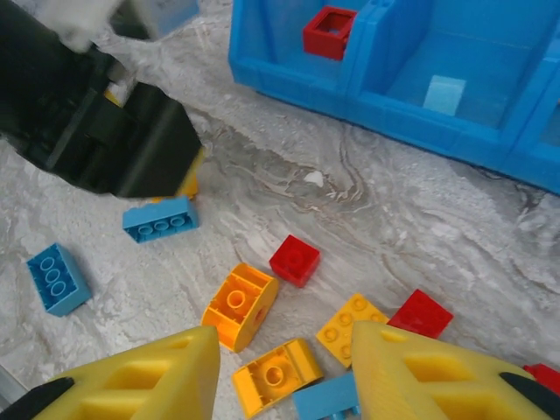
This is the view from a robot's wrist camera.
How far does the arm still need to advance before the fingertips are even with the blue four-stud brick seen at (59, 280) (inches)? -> 7.1
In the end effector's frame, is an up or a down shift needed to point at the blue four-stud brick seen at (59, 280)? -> down
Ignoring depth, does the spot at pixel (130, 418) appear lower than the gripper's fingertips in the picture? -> yes
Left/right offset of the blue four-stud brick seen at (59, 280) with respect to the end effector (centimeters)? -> left 20.0
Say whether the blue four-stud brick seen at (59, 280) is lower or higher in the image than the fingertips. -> higher
